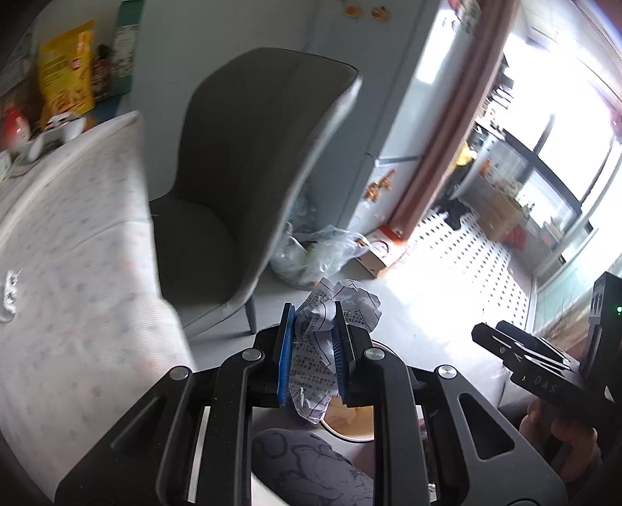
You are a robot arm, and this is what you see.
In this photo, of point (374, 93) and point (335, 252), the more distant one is point (335, 252).
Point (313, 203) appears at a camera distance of 111.4 centimeters.
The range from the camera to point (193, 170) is 57.5 centimeters.
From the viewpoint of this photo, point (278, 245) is 93.2 centimeters away.
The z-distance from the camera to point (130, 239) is 17.4 centimeters.
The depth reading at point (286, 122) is 35.4 centimeters.
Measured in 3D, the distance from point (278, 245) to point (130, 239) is 75.9 centimeters.
